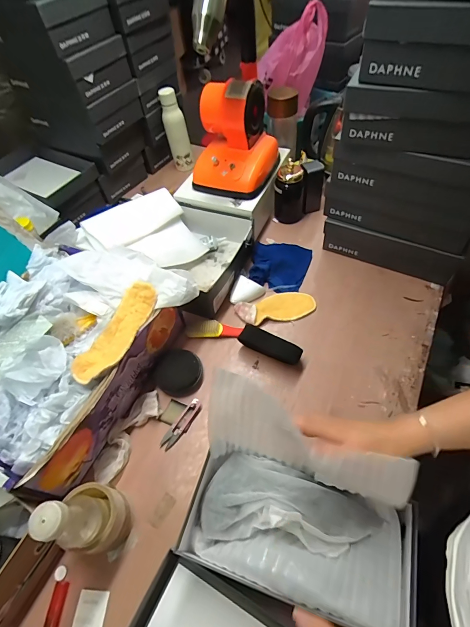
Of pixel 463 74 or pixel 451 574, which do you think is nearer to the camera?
pixel 451 574

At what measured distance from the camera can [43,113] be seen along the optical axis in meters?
0.901

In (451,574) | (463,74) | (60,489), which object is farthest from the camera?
(60,489)

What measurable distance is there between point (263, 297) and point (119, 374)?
0.375 meters

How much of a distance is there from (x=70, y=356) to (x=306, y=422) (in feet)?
1.386

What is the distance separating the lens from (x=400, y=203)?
0.650m

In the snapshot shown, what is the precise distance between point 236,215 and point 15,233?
47.3cm

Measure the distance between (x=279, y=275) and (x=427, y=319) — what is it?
33.1 centimetres

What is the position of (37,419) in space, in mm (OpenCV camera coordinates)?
(-291, 157, 488)

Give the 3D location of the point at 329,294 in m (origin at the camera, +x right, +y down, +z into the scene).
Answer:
(0.220, -0.045, 0.772)

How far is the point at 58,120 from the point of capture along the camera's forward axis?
0.893 meters

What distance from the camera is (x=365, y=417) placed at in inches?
23.67

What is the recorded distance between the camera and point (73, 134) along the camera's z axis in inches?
35.57

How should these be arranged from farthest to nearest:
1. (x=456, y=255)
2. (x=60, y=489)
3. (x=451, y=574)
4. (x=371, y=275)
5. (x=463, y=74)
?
(x=371, y=275) > (x=456, y=255) > (x=60, y=489) > (x=463, y=74) > (x=451, y=574)

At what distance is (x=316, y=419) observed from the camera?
0.422m

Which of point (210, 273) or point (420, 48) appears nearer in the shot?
point (420, 48)

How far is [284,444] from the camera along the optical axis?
1.495 feet

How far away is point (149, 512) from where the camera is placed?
0.542 meters

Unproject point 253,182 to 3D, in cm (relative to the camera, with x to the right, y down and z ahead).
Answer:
(4.5, -31.5, 79.3)

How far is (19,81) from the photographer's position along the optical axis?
848 mm

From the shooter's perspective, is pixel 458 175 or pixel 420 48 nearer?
pixel 420 48

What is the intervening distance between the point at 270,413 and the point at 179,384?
0.261 meters

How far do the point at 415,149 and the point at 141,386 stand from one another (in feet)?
2.152
